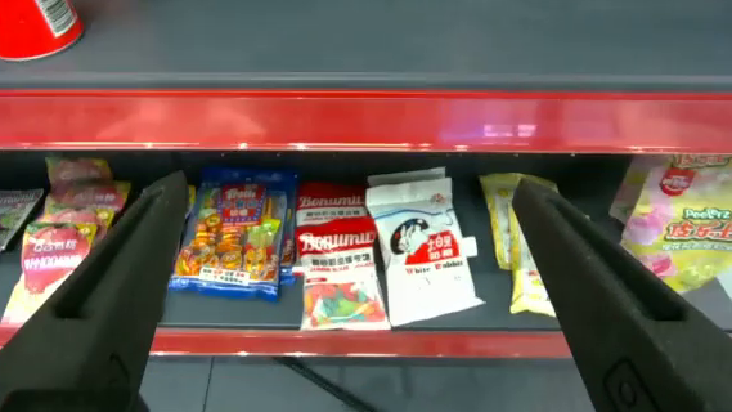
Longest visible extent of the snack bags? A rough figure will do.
Looks like 17 cm.

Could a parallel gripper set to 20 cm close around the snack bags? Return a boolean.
true

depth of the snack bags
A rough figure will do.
I'd say 63 cm.

